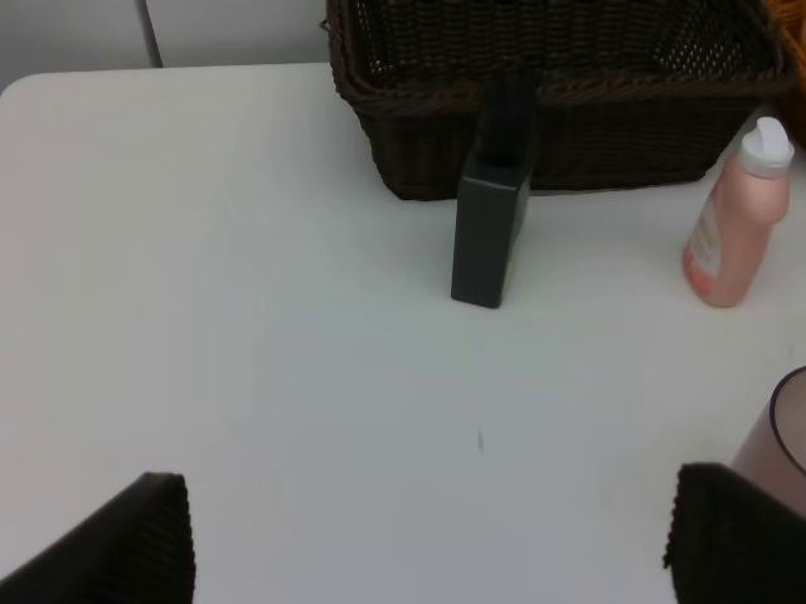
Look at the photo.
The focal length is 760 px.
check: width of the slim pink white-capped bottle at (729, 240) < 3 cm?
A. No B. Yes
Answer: A. No
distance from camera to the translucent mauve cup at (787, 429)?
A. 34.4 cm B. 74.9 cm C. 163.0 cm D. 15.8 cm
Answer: A. 34.4 cm
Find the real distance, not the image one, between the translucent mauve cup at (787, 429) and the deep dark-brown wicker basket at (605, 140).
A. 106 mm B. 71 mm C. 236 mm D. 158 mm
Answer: C. 236 mm
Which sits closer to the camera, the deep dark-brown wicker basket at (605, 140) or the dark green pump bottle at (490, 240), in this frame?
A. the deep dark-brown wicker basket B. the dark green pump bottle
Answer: B. the dark green pump bottle
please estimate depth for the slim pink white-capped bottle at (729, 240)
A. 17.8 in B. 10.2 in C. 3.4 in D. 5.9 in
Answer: A. 17.8 in
